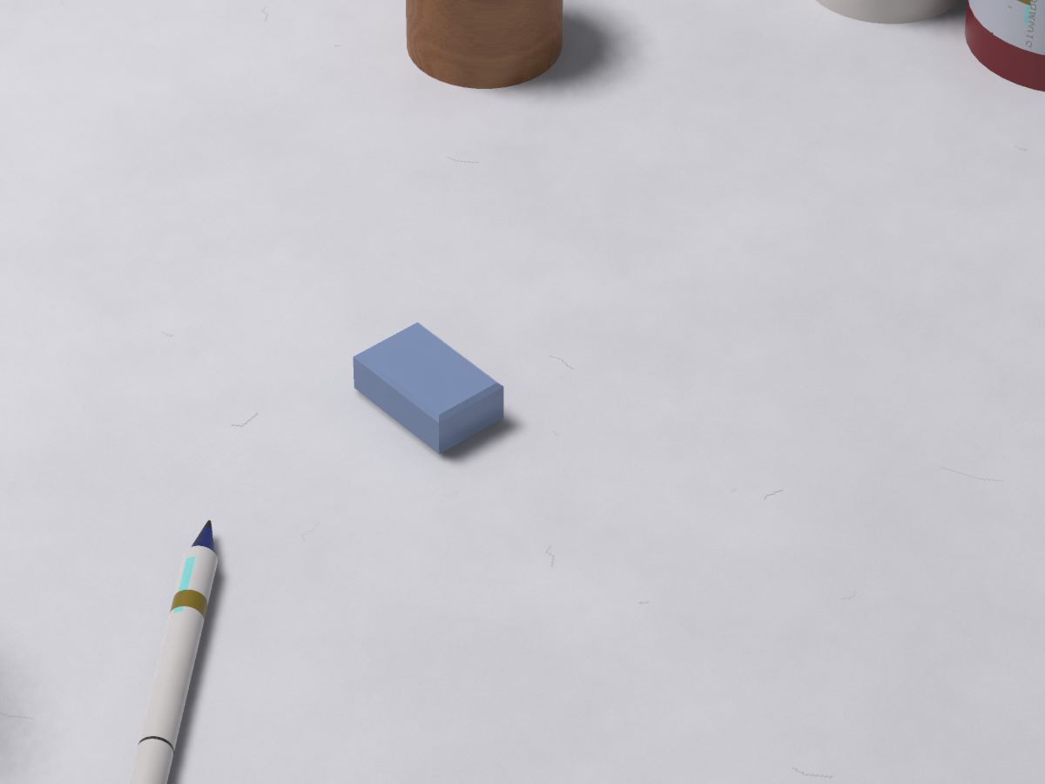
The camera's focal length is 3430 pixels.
Could you estimate how far the block seen at (428, 388) is from the camera?
Answer: roughly 103.4 centimetres
distance point (1036, 22) and the block seen at (428, 388)
Answer: roughly 27.0 centimetres
Find the distance between point (526, 111) and the camera.
Answer: roughly 116.8 centimetres
